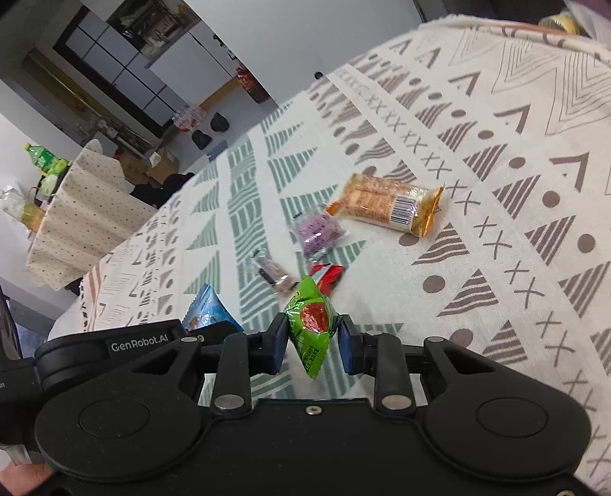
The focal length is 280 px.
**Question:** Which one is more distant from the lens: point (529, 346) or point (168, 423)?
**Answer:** point (529, 346)

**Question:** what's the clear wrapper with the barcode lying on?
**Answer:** the patterned fabric

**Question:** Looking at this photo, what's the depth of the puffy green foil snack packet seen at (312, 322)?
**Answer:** about 12.8 cm

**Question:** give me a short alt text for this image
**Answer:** A black robot gripper reaches over small wrapped snacks scattered on a patterned cloth in a room.

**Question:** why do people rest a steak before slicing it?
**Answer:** Resting lets the juices settle so less runs out when you cut it.

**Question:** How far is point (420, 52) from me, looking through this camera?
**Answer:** about 32.1 cm

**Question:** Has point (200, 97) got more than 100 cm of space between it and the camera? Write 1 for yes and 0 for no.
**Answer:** 1

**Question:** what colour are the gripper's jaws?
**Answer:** The gripper's jaws are black.

